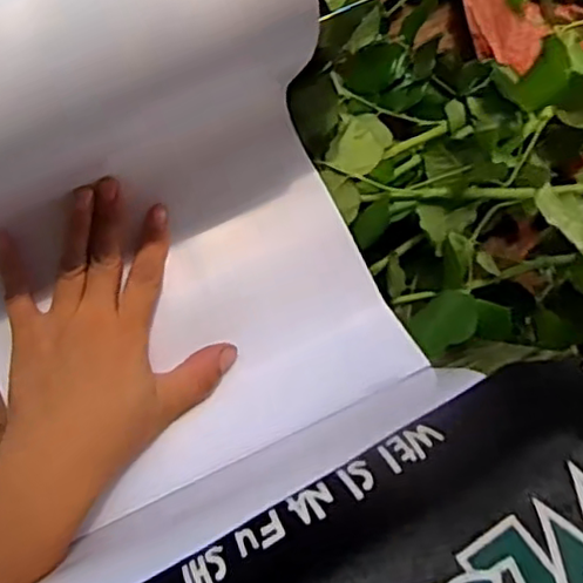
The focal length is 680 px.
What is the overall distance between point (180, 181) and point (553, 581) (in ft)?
0.801

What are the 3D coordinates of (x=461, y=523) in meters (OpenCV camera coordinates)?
(0.047, 0.066, 0.247)

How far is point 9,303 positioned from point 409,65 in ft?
0.907

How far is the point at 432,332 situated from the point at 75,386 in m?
0.185

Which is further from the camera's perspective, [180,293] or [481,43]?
[481,43]

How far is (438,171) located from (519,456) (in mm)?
216

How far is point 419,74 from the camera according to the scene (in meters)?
0.429

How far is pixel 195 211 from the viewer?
39.4 centimetres

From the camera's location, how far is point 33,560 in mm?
318

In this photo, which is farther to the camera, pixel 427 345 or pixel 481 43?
pixel 481 43

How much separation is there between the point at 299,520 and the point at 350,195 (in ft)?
0.631

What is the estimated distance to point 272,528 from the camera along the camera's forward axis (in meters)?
0.260

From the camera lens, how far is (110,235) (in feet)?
1.193

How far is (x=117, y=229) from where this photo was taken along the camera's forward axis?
1.200ft

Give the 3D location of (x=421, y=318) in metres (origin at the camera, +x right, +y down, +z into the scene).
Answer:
(0.063, 0.009, 0.399)

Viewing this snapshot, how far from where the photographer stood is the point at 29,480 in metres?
0.323

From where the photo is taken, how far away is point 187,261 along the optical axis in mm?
381

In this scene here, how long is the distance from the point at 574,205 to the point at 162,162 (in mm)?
215

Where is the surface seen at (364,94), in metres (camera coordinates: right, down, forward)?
(0.044, -0.126, 0.436)

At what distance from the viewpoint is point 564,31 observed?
0.405 m
